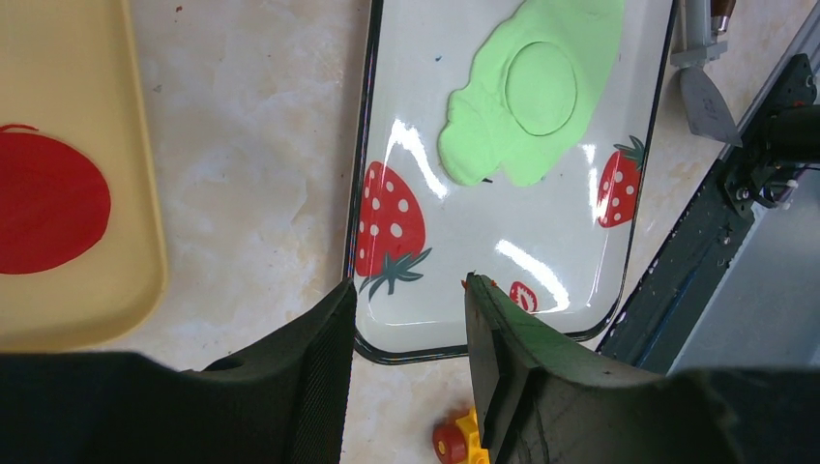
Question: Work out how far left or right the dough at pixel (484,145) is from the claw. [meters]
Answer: 0.047 m to the right

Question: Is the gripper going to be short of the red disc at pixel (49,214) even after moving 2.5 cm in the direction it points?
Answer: yep

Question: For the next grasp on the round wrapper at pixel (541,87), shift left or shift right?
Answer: right

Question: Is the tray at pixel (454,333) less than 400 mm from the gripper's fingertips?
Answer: yep

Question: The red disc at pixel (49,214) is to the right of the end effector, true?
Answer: nope

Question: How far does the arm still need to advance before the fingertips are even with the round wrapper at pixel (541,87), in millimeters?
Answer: 197 mm

